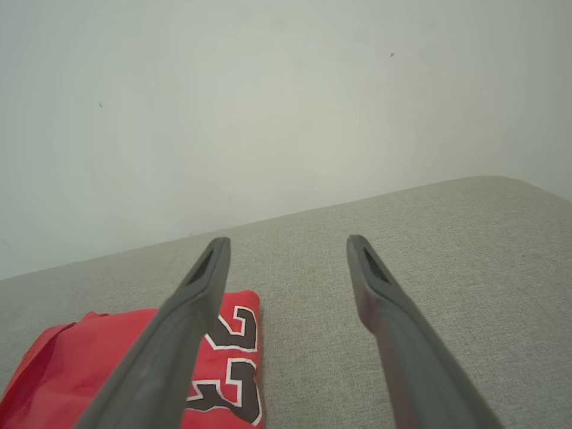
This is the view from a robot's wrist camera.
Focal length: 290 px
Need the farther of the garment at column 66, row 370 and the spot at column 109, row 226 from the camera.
The spot at column 109, row 226.

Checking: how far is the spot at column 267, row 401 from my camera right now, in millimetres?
193 mm.

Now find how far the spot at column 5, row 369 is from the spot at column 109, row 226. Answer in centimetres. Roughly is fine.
45 cm.

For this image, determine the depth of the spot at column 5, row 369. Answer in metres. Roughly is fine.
0.28 m.

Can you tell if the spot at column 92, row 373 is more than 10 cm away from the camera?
Yep.

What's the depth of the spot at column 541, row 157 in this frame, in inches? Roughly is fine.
24 in.

